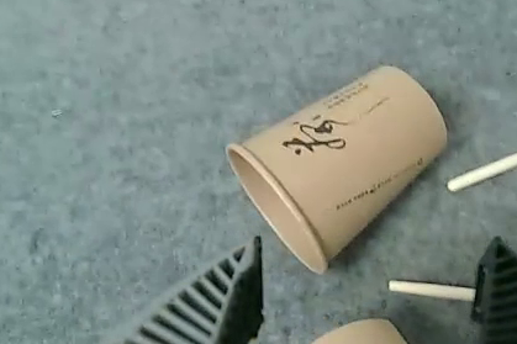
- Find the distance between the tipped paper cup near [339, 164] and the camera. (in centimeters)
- It's roughly 24.2 cm from the lens.
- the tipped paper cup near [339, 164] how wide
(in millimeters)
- The tipped paper cup near [339, 164]: about 59 mm.
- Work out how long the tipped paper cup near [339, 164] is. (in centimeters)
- Around 10.6 cm, longest side.
